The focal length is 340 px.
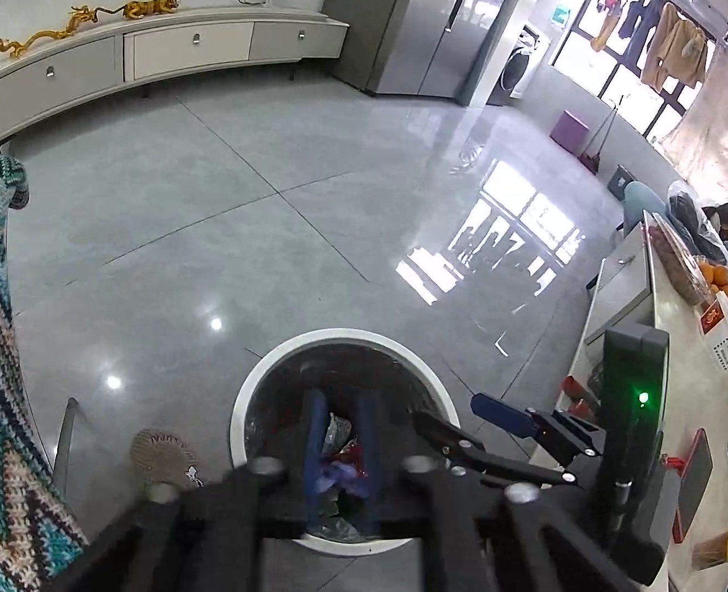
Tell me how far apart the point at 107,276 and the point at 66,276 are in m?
0.120

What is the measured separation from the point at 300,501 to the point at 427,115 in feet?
6.690

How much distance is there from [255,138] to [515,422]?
1.183 metres

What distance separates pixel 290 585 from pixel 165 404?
1.249 feet

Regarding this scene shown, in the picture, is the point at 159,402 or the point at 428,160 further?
the point at 428,160

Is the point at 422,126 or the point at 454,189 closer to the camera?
the point at 454,189

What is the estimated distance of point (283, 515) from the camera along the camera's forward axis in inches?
2.47

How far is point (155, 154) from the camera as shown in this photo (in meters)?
0.884

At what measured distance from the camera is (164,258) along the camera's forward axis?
676 mm

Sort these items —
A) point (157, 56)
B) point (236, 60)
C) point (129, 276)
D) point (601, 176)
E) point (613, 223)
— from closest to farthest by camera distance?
point (129, 276), point (157, 56), point (236, 60), point (613, 223), point (601, 176)

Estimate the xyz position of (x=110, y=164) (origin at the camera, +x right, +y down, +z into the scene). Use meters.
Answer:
(-0.806, -0.441, 0.803)

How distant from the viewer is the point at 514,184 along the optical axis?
1.545m

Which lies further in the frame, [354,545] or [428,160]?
[428,160]

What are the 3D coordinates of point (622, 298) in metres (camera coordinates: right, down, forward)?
(0.652, -0.004, 0.669)

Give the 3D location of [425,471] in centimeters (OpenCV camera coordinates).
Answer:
(1.6, 4.5, 7.8)

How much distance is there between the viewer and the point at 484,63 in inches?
74.20

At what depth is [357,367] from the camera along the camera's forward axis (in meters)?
0.427

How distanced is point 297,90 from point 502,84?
2.034m

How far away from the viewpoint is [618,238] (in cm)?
182.4

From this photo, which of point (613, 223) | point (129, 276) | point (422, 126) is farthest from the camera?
point (613, 223)

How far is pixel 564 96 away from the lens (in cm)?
254.8

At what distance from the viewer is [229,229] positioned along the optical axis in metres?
0.785
